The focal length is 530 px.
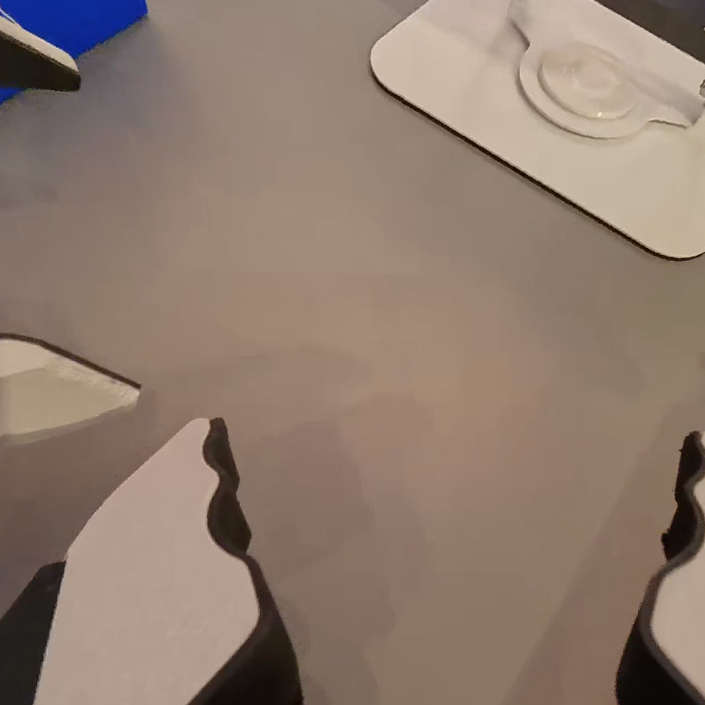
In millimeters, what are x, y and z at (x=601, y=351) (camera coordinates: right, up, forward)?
(124, 0, 249)

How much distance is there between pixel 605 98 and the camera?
1.077 ft

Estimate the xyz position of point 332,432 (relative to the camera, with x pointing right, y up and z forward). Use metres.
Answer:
(-0.006, -0.036, 0.230)

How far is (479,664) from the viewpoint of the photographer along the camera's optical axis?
6.95 inches

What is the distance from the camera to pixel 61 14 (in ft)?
1.070

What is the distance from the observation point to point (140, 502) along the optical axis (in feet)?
0.324

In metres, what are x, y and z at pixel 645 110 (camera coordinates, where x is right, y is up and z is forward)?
(0.180, 0.143, 0.328)

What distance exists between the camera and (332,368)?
24.7 cm

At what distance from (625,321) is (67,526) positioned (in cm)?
26.1

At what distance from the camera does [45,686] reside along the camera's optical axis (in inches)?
2.58

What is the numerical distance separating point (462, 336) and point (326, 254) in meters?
0.078

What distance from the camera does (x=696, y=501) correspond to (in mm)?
82

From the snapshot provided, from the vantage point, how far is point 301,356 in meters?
0.250

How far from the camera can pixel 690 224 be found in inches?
11.36
